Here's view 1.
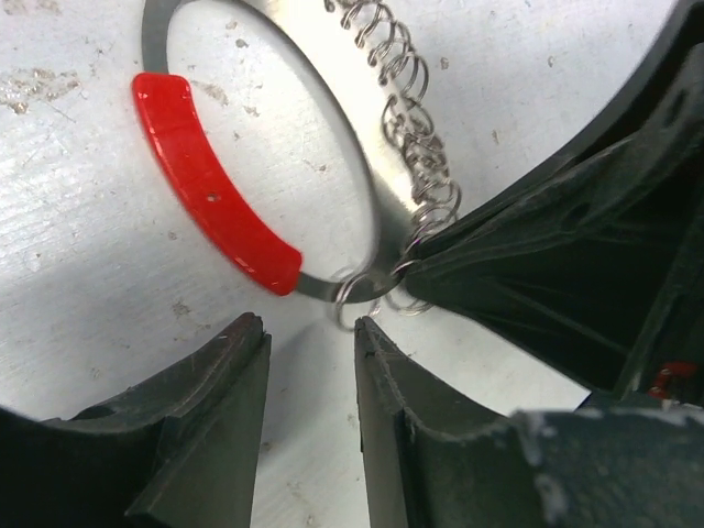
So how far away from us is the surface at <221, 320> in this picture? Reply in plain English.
Roughly 15.4 cm from the viewpoint.

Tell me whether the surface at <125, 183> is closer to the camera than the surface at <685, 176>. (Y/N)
N

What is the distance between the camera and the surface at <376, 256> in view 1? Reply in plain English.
Looks like 19.0 cm.

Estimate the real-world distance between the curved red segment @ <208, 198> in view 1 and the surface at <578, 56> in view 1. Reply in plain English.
Approximately 22.5 cm.

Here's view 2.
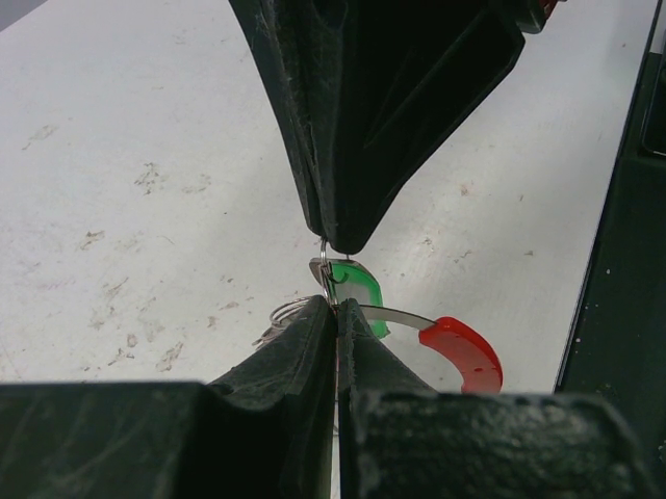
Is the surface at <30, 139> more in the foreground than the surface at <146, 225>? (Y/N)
N

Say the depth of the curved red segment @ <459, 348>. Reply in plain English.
16.7 cm or so.

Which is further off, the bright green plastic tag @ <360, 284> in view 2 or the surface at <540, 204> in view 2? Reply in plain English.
I'd go with the surface at <540, 204> in view 2.

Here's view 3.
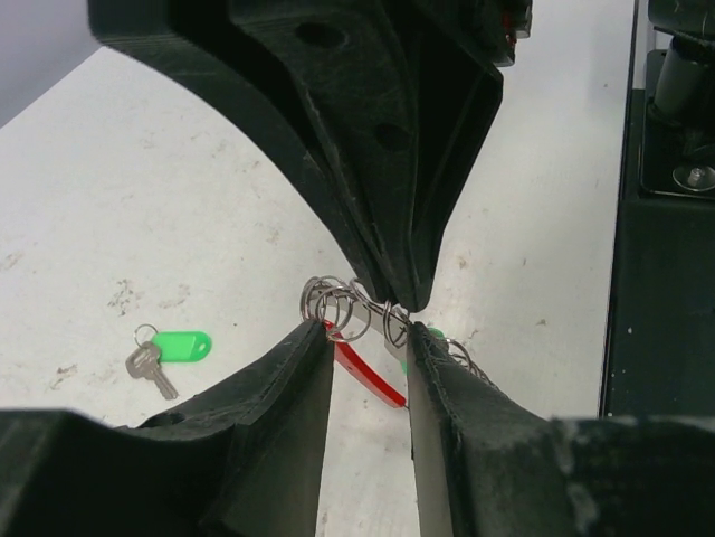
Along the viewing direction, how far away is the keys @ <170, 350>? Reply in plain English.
Looks like 34.3 cm.

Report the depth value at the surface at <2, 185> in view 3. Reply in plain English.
Somewhere near 53.1 cm.

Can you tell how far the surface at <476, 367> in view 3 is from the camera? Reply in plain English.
28.9 cm, roughly.

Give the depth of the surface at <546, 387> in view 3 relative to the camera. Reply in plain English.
Somewhere near 27.4 cm.

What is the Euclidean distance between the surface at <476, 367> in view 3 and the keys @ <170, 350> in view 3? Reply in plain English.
I get 21.0 cm.

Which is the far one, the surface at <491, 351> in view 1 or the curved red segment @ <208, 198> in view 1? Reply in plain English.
The surface at <491, 351> in view 1 is further away.

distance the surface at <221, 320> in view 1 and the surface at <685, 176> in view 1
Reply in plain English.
Around 12.8 cm, point to point.

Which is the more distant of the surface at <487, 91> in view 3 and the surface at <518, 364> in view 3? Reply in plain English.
The surface at <518, 364> in view 3 is more distant.

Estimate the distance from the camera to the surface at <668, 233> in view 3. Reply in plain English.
It's 32.2 cm away.

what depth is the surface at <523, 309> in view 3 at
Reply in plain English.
Its depth is about 30.9 cm.

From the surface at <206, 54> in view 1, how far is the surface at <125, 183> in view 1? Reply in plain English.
Just about 5.0 cm.

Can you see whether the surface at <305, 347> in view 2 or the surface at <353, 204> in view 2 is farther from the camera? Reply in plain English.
The surface at <353, 204> in view 2 is more distant.

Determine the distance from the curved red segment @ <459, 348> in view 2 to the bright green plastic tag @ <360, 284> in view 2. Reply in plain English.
4.6 cm or so.

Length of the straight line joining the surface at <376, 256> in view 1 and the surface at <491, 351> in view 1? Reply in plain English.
Just about 8.0 cm.

